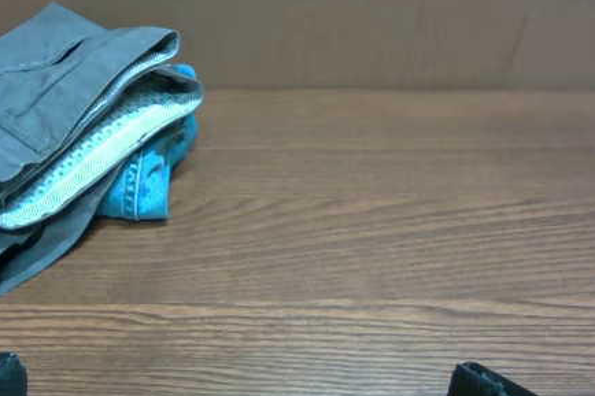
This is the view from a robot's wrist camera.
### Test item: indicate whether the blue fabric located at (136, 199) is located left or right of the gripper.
Should be left.

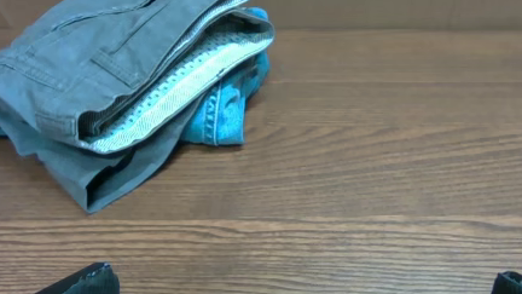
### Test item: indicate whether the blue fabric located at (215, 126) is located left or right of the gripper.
Should be left.

